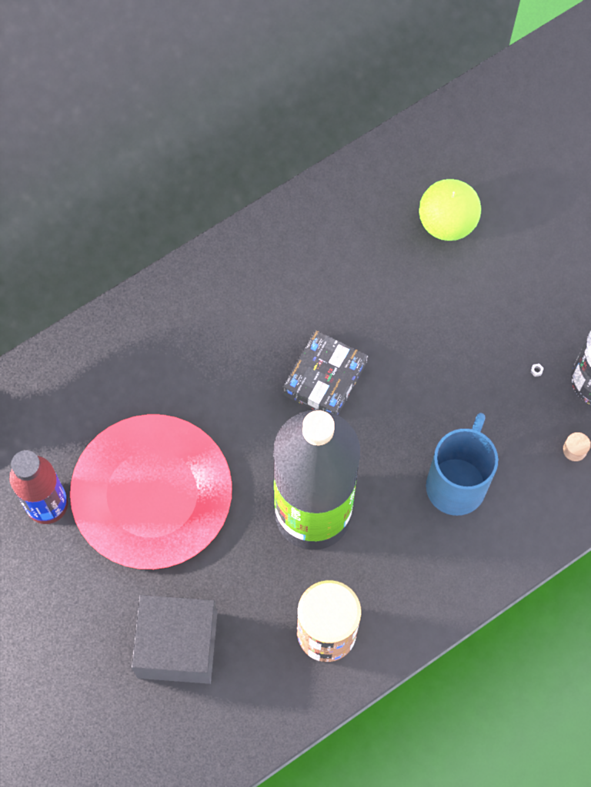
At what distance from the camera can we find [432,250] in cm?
185.1

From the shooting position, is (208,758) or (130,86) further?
(130,86)

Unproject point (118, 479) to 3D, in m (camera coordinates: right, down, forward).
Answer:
(-0.207, 0.100, 1.741)

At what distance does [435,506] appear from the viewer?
1736mm

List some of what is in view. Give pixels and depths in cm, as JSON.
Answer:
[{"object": "cylinder", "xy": [576, 446], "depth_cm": 173.9}, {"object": "bottle", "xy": [315, 478], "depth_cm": 148.6}]

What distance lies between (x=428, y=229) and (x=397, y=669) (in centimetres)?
53.4

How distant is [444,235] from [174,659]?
1.997 feet

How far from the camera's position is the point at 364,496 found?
1740 mm

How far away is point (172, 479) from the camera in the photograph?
1741 millimetres

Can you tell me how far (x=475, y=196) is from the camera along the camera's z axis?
1.814 meters

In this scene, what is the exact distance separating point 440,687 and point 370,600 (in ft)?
2.191

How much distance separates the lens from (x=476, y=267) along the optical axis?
1843 mm

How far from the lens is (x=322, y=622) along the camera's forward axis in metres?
1.565

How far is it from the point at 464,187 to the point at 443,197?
0.099 ft

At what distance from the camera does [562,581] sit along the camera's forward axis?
237.1 centimetres

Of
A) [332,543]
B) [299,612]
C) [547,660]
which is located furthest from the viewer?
[547,660]

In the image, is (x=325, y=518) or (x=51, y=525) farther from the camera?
(x=51, y=525)

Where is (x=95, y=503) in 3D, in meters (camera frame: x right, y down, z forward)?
(-0.231, 0.127, 1.725)
